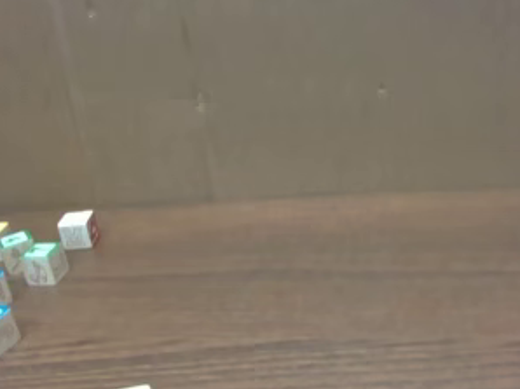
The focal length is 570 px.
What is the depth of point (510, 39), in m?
0.535
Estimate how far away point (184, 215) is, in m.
0.634
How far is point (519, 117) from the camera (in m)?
0.564
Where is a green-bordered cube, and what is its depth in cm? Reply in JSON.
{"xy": [42, 260], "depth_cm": 51.6}
